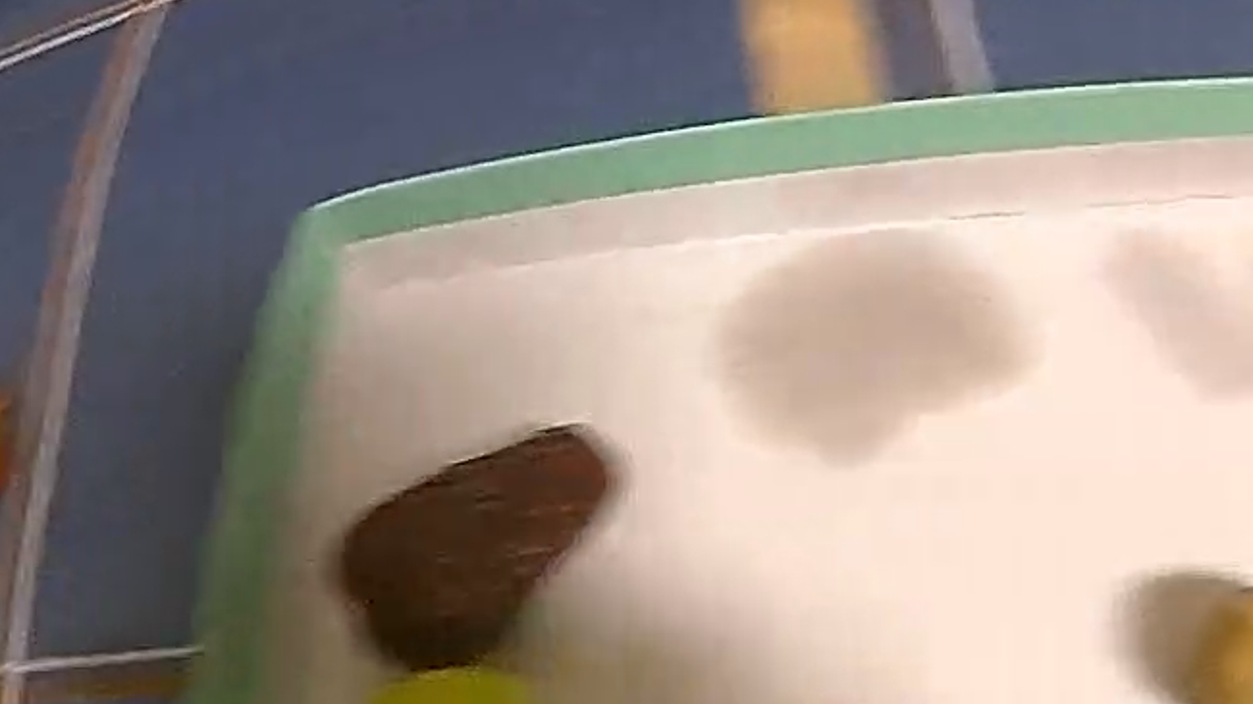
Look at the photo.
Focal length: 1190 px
- depth of the dark brown fruit seen at [440, 571]
A. 1.9in B. 7.7in C. 3.8in
- B.
- Teleop here, how wide is the dark brown fruit seen at [440, 571] so I can set the jaws?
A. 0.6in B. 1.1in C. 0.4in
- B.
- how long is the dark brown fruit seen at [440, 571] actually, not in the image
A. 9.7in B. 2.0in C. 21.2in D. 4.4in
- B.
